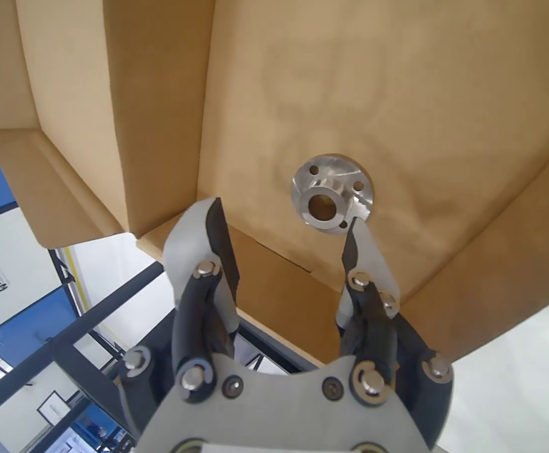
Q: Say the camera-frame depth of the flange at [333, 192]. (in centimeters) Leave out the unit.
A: 15.4
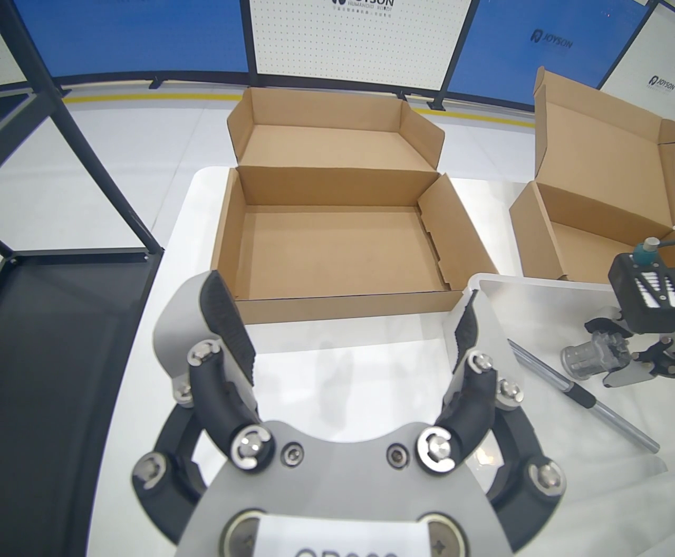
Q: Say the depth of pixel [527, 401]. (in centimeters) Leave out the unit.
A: 28.7
